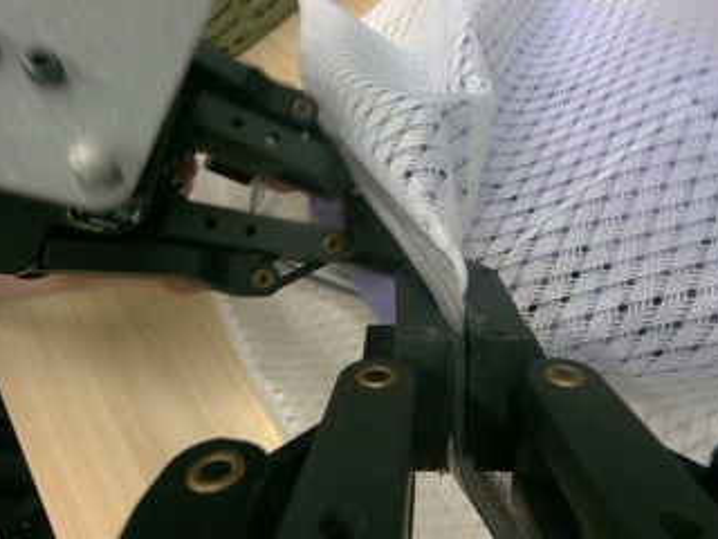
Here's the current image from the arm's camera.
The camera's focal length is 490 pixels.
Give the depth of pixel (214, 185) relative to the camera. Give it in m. Its depth is about 0.250 meters.
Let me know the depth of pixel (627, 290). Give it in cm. Maybe 15.7 centimeters.
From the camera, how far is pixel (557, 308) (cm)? The depth is 16.2 centimeters.
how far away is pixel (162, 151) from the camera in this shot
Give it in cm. The depth is 12.5 centimeters.
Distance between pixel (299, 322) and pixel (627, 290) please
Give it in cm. It's about 13.2 centimeters.
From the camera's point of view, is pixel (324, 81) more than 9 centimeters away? Yep.
